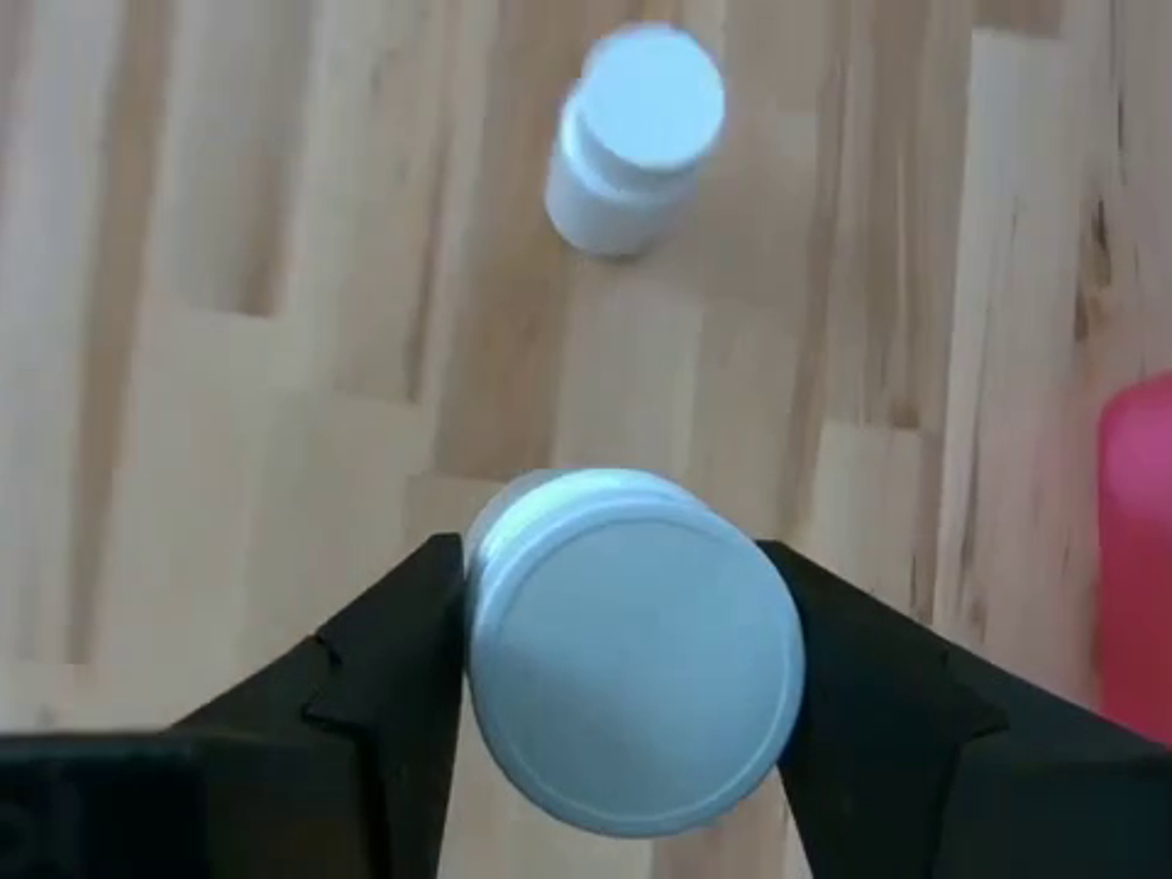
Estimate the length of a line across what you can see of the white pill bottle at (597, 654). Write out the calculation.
True span ≈ 3.6 cm
Edges: (467, 654), (804, 654)
Apparent span = 804 − 467 = 337 px
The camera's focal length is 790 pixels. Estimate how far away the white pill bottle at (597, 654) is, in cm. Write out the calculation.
Distance from the camera = focal length × true span / apparent span = 790 × 3.6 / 337 = 8.4 cm
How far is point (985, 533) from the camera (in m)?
0.265
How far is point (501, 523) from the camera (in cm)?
9.3
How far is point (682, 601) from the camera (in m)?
0.082
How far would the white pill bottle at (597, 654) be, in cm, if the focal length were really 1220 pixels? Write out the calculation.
Distance from the camera = focal length × true span / apparent span = 1220 × 3.6 / 337 = 13.0 cm
